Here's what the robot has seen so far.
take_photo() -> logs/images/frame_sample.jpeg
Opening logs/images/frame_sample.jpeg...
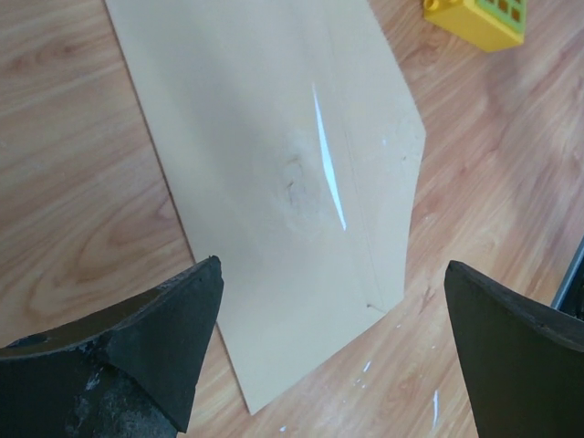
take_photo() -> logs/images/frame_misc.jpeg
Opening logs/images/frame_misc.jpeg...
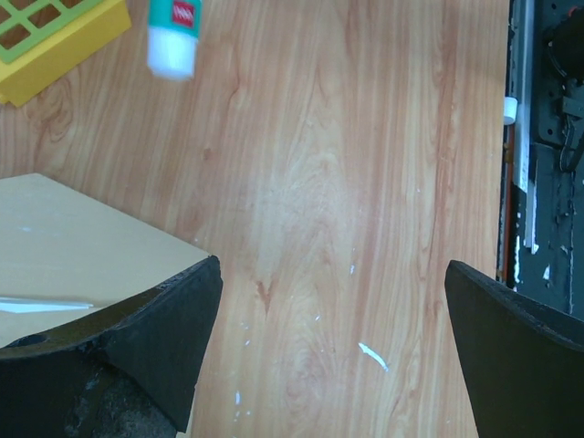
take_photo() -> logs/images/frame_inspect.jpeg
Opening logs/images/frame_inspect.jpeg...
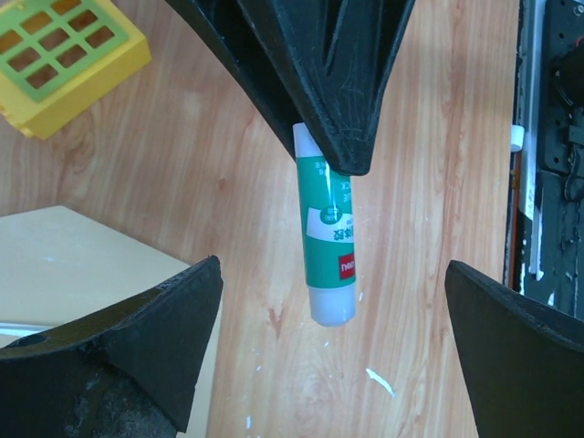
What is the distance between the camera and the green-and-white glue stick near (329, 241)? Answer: The green-and-white glue stick near (329, 241) has a depth from the camera of 13.8 centimetres.
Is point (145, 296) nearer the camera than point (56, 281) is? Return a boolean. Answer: True
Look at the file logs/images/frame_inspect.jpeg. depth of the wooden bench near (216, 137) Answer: The scene depth at the wooden bench near (216, 137) is 31.4 centimetres.
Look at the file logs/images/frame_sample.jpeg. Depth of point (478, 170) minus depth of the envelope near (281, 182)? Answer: Relative to the envelope near (281, 182), point (478, 170) is further back by 12.3 centimetres.
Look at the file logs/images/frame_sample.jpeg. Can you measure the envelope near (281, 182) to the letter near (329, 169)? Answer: The straight-line distance between the envelope near (281, 182) and the letter near (329, 169) is 3.5 centimetres.
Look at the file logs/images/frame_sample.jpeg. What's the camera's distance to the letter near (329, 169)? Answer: The depth of the letter near (329, 169) is 22.8 centimetres.
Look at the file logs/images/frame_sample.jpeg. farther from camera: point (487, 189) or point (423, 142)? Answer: Checking point (487, 189) against point (423, 142), the farther from the camera turns out to be point (487, 189).
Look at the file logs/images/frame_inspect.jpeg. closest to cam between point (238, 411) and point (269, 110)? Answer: When point (238, 411) and point (269, 110) are compared by distance to the camera, the closer is point (269, 110).
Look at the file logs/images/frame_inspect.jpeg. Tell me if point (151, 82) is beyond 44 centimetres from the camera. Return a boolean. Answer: False
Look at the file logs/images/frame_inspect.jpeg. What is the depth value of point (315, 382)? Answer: The camera sees point (315, 382) at a depth of 30.2 centimetres.
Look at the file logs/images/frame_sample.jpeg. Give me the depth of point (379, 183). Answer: Point (379, 183) lies at roughly 25.2 centimetres from the camera.
